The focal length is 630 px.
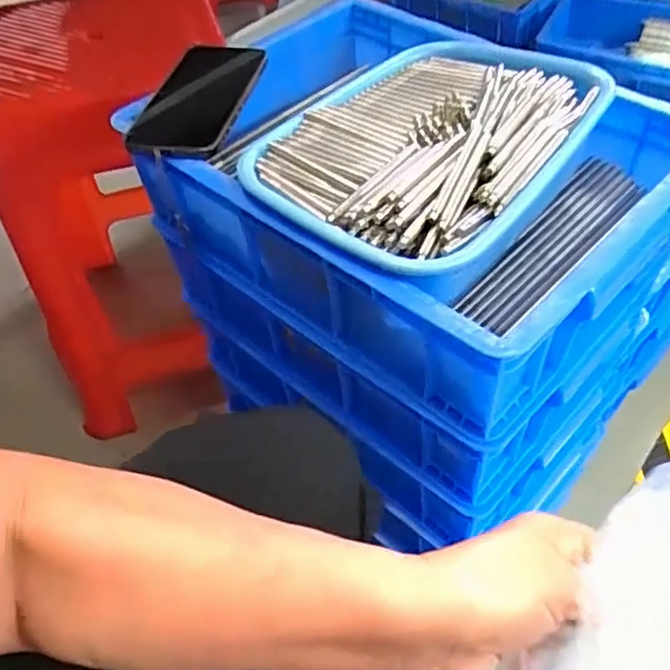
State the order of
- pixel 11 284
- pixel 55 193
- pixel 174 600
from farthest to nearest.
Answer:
pixel 11 284, pixel 55 193, pixel 174 600

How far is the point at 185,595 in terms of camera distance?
272 millimetres

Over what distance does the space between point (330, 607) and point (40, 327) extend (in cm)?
106.1

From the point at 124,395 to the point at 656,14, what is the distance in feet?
5.09

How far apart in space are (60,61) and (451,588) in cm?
69.9

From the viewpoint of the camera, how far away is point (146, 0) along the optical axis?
84.6 cm

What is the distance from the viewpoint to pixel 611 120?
0.52 meters

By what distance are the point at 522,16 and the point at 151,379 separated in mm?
1307

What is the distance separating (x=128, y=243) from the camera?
1.26 metres

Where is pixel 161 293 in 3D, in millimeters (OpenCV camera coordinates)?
(-363, -84, 1359)

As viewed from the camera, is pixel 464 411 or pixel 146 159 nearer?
pixel 464 411

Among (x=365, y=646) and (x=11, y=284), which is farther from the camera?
(x=11, y=284)

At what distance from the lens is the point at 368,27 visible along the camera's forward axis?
660 mm

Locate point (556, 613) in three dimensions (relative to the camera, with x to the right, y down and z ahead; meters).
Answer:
(0.099, 0.124, 0.269)

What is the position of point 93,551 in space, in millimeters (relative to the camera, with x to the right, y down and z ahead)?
(-105, 95, 277)

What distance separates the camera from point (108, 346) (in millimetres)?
865

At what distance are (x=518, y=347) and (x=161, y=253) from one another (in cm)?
102.7

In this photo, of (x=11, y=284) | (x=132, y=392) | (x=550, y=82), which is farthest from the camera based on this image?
(x=11, y=284)

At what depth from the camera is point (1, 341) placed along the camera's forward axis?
46.76 inches

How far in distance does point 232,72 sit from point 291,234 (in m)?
0.46

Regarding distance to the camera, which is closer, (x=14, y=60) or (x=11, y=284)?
(x=14, y=60)

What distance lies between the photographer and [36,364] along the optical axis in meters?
1.20

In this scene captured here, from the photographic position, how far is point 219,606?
273mm
